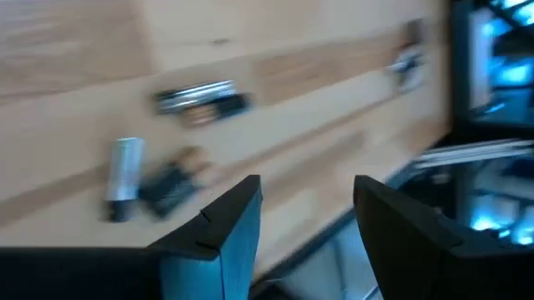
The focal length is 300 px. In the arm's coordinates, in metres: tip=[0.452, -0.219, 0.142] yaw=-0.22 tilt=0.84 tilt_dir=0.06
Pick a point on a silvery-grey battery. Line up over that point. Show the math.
Silvery-grey battery: at (127, 149)
Spot straight below the gripper: (152, 150)
Error right in the image ≈ -0.015 m
Error up in the image ≈ 0.002 m
Image right, in the arm's axes = (cos(yaw), sin(yaw)) = (cos(-0.22), sin(-0.22)) = (0.976, -0.218)
Image up, in the arm's axes = (-sin(yaw), cos(yaw)) = (0.218, 0.976)
Move = error right · image right + error up · image up = -0.015 · (0.976, -0.218) + 0.002 · (0.218, 0.976) = (-0.014, 0.005) m
New position = tip + move = (0.452, -0.219) + (-0.014, 0.005) = (0.438, -0.214) m
Length of the move = √((-0.014)² + 0.005²) = 0.015 m
Lined up before the move (within 0.02 m)? 0.015 < 0.02, so yes
